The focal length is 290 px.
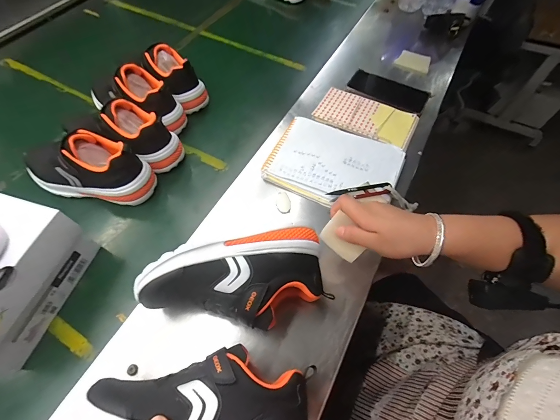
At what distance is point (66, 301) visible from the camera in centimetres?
41.8

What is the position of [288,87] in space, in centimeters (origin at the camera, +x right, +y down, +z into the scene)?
(2.2, -32.2, 75.2)

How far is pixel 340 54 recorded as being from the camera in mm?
684

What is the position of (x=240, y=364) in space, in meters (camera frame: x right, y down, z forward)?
(-0.040, 0.157, 0.290)

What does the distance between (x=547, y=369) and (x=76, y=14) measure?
3.979 feet

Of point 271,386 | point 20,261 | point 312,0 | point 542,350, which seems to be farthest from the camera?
point 312,0

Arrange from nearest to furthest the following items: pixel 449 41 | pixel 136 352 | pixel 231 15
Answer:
1. pixel 136 352
2. pixel 449 41
3. pixel 231 15

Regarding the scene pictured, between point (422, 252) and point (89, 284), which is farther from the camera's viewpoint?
point (89, 284)

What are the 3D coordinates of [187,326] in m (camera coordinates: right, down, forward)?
(-0.132, 0.165, 0.407)

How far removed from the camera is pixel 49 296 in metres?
0.391

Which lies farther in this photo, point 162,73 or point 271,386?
point 162,73

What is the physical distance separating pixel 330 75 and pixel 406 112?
0.593ft

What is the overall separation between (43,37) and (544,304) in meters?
1.205

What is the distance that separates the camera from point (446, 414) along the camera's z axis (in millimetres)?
287

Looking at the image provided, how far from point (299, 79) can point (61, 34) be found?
67.3 cm

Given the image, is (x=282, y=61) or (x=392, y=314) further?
(x=282, y=61)

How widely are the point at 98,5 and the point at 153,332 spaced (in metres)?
0.986

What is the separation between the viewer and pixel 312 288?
13.52 inches

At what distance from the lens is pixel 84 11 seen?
33.08 inches

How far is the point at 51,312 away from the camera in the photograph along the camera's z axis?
39.7 cm

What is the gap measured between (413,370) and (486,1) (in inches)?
33.44

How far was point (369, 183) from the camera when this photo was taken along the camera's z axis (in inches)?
18.42

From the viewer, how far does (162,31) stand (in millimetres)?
801
